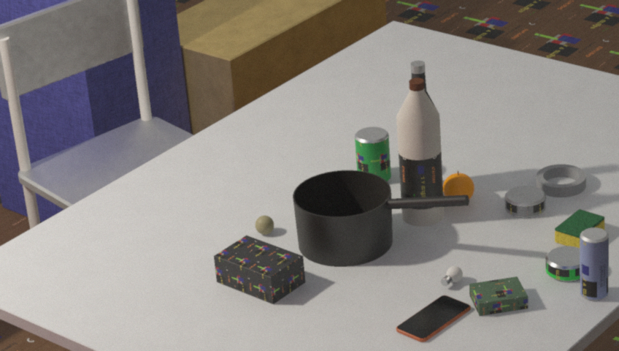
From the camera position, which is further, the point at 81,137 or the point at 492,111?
the point at 81,137

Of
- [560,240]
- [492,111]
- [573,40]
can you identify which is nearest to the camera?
[560,240]

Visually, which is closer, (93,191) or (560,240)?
(560,240)

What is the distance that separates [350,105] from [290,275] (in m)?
0.835

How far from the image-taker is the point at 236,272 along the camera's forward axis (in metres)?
3.378

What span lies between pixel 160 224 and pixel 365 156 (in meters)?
0.461

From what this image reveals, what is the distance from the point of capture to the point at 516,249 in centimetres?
345.8

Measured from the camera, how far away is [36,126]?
16.060 ft

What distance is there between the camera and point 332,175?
3569 millimetres

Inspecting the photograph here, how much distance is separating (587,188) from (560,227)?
0.233 meters

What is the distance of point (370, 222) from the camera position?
3.417 meters

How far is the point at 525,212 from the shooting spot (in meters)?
3.556

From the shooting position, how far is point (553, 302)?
3277 mm

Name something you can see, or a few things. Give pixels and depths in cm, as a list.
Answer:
- box (260, 269): 334.3 cm

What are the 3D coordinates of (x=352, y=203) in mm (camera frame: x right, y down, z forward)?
(91, 59, 3598)

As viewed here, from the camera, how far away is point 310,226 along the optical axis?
11.258 ft

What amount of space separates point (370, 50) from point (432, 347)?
1.370 metres

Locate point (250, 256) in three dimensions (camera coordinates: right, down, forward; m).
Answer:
(-0.116, 0.159, 3.391)
